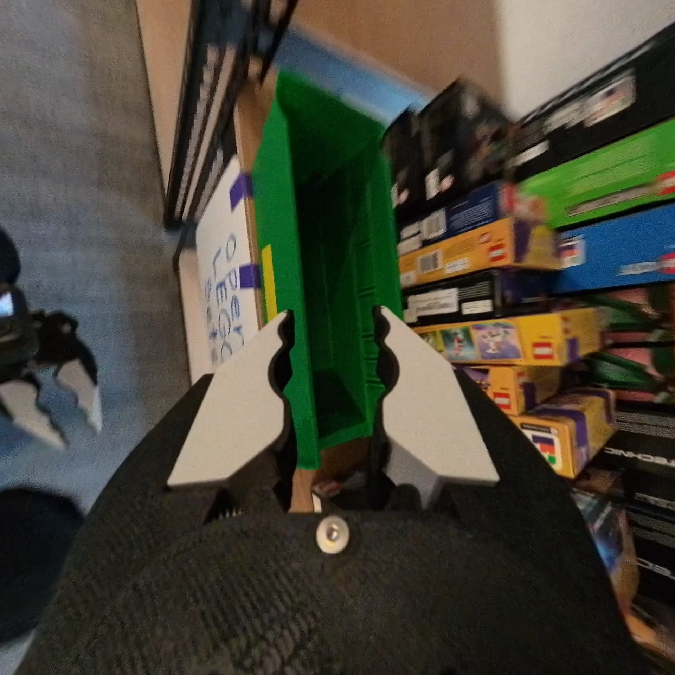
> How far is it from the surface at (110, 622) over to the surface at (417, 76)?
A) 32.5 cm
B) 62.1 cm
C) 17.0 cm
B)
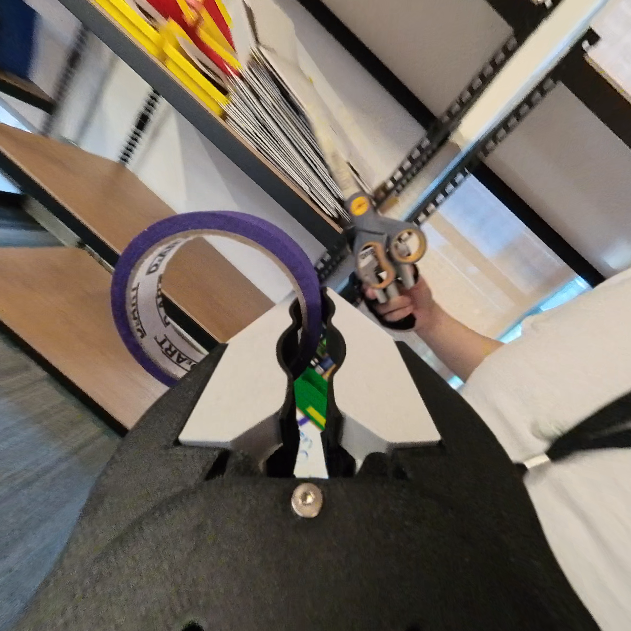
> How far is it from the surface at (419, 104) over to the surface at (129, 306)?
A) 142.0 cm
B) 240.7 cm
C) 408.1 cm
A)
